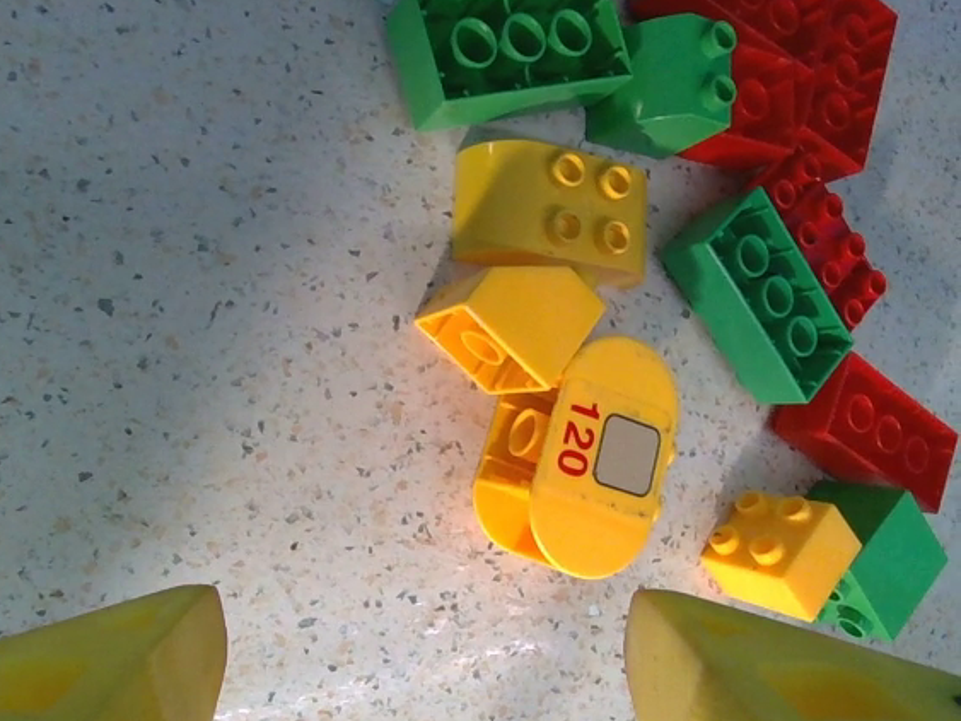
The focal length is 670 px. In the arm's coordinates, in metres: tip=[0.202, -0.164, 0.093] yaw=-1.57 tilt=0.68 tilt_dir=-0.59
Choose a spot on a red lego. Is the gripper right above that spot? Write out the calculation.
Red lego: at (864, 431)
Where the gripper would land: (290, 536)
Gap right in the image ≈ 0.185 m
Gap up in the image ≈ 0.028 m
Image right, in the arm's axes = (cos(yaw), sin(yaw)) = (cos(-1.57), sin(-1.57)) = (0.001, -1.000)
Image up, in the arm's axes = (-sin(yaw), cos(yaw)) = (1.000, 0.001)
Move = gap right · image right + gap up · image up = 0.185 · (0.001, -1.000) + 0.028 · (1.000, 0.001) = (0.028, -0.185) m
Target = tip + move = (0.202, -0.164) + (0.028, -0.185) = (0.230, -0.349) m
Length of the move = √(0.028² + (-0.185)²) = 0.187 m
Lined up (within 0.02 m)? 0.187 ≥ 0.02, so no
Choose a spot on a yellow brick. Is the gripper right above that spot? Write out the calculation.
Yellow brick: at (780, 552)
Where the gripper would land: (290, 536)
Gap right in the image ≈ 0.142 m
Gap up in the image ≈ -0.009 m
Image right, in the arm's axes = (cos(yaw), sin(yaw)) = (cos(-1.57), sin(-1.57)) = (0.001, -1.000)
Image up, in the arm's axes = (-sin(yaw), cos(yaw)) = (1.000, 0.001)
Move = gap right · image right + gap up · image up = 0.142 · (0.001, -1.000) + (-0.009) · (1.000, 0.001) = (-0.009, -0.142) m
Target = tip + move = (0.202, -0.164) + (-0.009, -0.142) = (0.193, -0.306) m
Length of the move = √((-0.009)² + (-0.142)²) = 0.142 m
Lined up (within 0.02 m)? 0.142 ≥ 0.02, so no
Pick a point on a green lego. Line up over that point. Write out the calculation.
Green lego: at (492, 46)
Where the gripper would land: (290, 536)
Gap right in the image ≈ 0.044 m
Gap up in the image ≈ 0.128 m
Image right, in the arm's axes = (cos(yaw), sin(yaw)) = (cos(-1.57), sin(-1.57)) = (0.001, -1.000)
Image up, in the arm's axes = (-sin(yaw), cos(yaw)) = (1.000, 0.001)
Move = gap right · image right + gap up · image up = 0.044 · (0.001, -1.000) + 0.128 · (1.000, 0.001) = (0.128, -0.044) m
Target = tip + move = (0.202, -0.164) + (0.128, -0.044) = (0.330, -0.208) m
Length of the move = √(0.128² + (-0.044)²) = 0.135 m
Lined up already (within 0.02 m)? 0.135 ≥ 0.02, so no
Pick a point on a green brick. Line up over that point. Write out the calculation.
Green brick: at (898, 564)
Where the gripper would land: (290, 536)
Gap right in the image ≈ 0.187 m
Gap up in the image ≈ -0.015 m
Image right, in the arm's axes = (cos(yaw), sin(yaw)) = (cos(-1.57), sin(-1.57)) = (0.001, -1.000)
Image up, in the arm's axes = (-sin(yaw), cos(yaw)) = (1.000, 0.001)
Move = gap right · image right + gap up · image up = 0.187 · (0.001, -1.000) + (-0.015) · (1.000, 0.001) = (-0.015, -0.187) m
Target = tip + move = (0.202, -0.164) + (-0.015, -0.187) = (0.187, -0.351) m
Length of the move = √((-0.015)² + (-0.187)²) = 0.188 m
Lined up already (within 0.02 m)? 0.188 ≥ 0.02, so no
